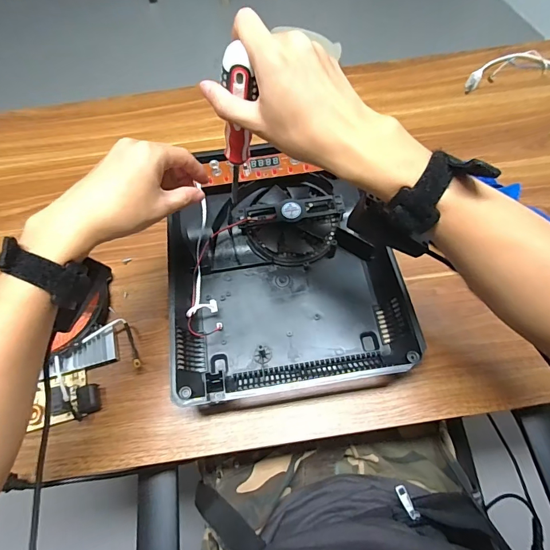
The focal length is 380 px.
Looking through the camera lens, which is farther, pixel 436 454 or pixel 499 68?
pixel 499 68

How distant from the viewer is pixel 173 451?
0.431 meters

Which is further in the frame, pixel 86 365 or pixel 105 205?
pixel 86 365

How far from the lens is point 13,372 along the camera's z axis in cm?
27.5

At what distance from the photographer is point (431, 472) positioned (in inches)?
21.76

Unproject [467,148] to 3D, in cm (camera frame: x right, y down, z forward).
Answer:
(30.8, -20.3, 61.3)

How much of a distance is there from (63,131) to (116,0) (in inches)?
82.30

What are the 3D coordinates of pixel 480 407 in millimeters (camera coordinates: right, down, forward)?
(234, 150, 437)

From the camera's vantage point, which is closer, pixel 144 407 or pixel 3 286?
pixel 3 286

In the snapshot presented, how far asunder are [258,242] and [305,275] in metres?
0.076

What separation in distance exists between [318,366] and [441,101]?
503 millimetres

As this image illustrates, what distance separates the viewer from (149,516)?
1.583 ft

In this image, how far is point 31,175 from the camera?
0.622m

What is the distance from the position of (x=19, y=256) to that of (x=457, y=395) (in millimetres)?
454

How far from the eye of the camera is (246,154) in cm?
37.6

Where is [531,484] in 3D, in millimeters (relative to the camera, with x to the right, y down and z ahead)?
(382, 312, 572)

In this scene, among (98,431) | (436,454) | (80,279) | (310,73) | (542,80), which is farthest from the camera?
(542,80)

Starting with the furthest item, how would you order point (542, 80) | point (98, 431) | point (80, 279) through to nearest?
point (542, 80), point (98, 431), point (80, 279)

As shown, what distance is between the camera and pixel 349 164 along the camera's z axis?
0.287 metres

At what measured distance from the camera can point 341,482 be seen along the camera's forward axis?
20.45 inches

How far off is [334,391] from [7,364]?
326mm

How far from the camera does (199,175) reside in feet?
1.265

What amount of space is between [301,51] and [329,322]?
11.59 inches
